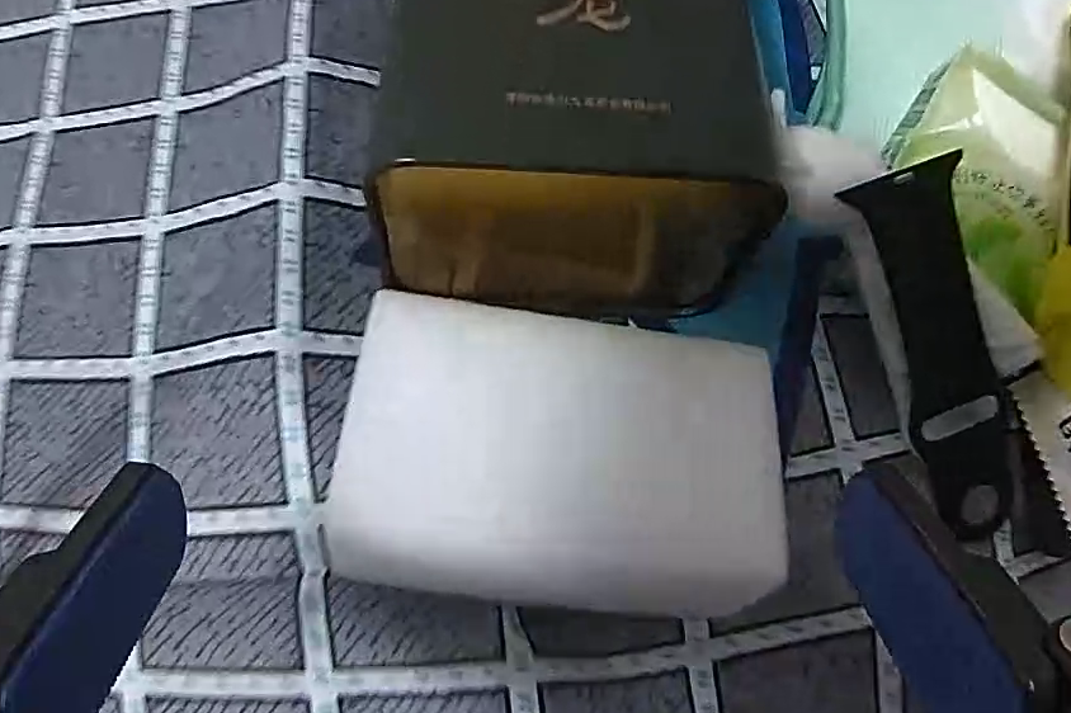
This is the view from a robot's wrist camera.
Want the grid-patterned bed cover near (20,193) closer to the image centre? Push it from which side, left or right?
left

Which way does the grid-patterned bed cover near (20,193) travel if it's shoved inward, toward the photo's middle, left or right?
right

